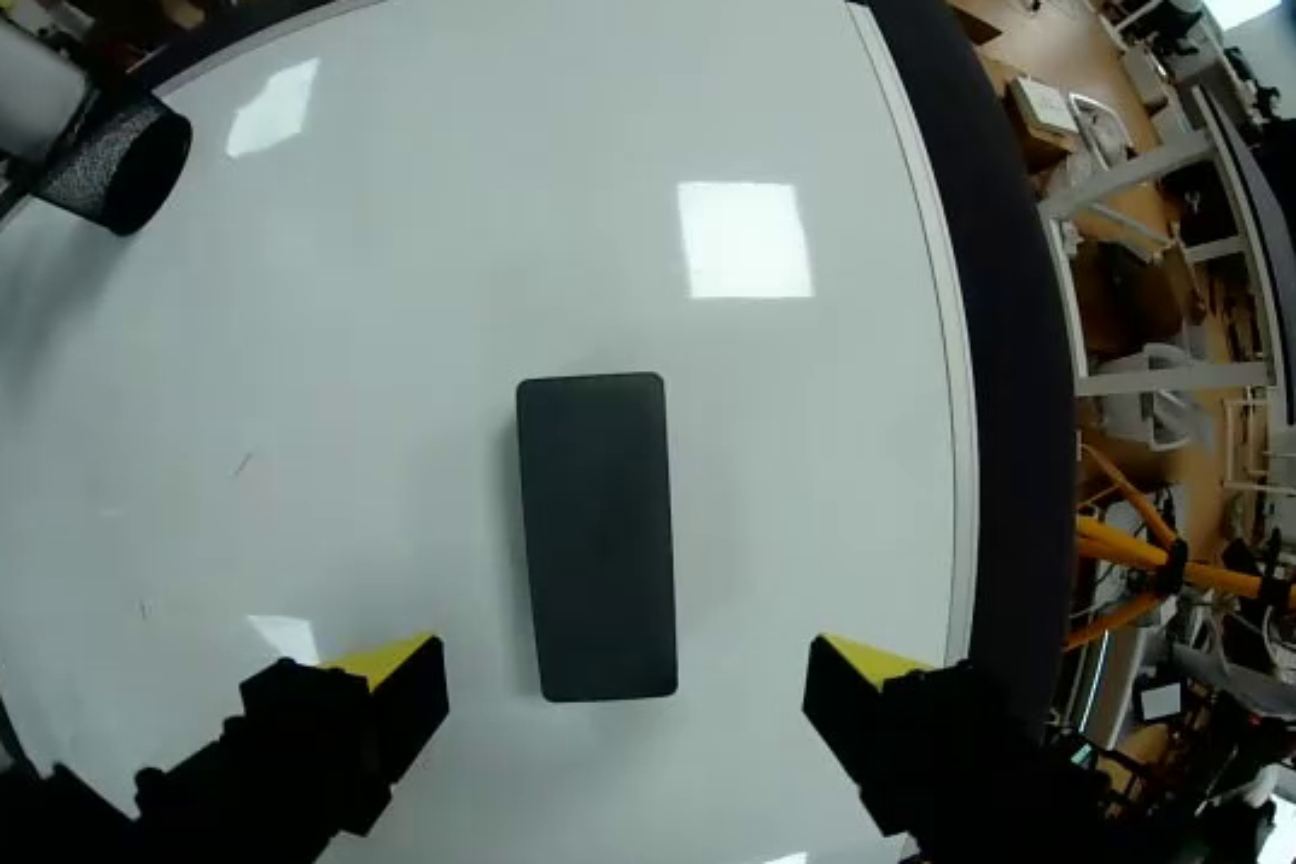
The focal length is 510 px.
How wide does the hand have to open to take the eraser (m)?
0.046 m
